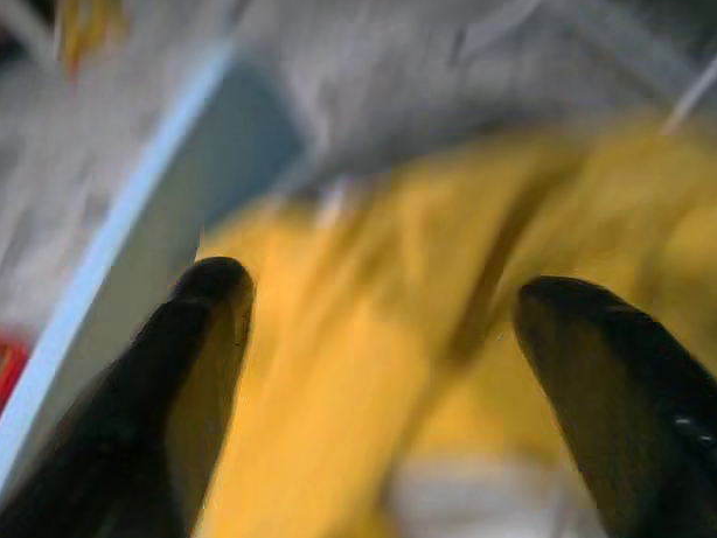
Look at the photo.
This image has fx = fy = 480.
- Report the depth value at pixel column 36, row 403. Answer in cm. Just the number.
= 27.4
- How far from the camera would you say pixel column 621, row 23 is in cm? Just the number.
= 104.4
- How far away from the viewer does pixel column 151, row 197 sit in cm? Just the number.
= 31.6
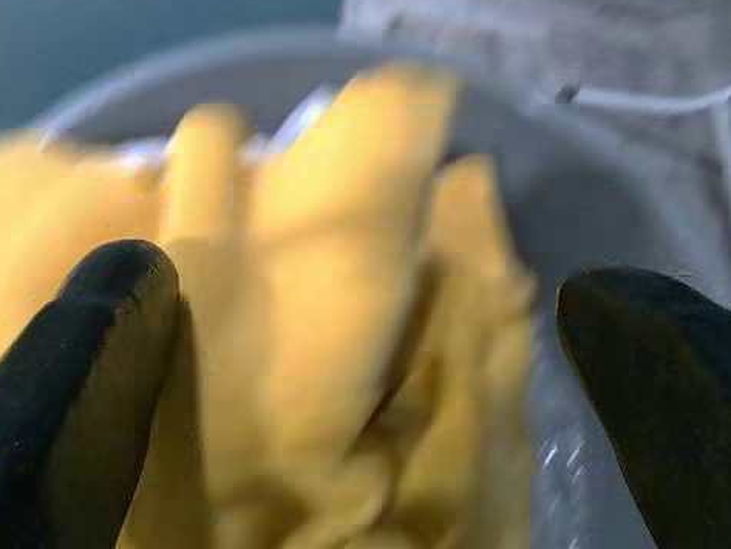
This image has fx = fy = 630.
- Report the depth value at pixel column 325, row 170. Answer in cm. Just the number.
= 12.1
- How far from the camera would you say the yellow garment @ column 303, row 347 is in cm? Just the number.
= 9.7
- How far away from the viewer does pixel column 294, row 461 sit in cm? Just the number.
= 9.3
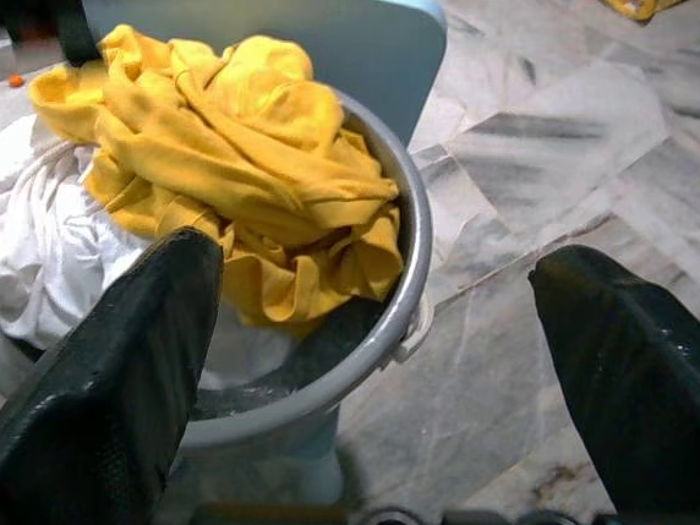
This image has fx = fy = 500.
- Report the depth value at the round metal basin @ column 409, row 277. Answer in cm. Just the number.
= 33.1
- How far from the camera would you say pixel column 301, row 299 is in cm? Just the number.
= 31.7
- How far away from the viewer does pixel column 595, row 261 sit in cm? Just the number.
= 8.9
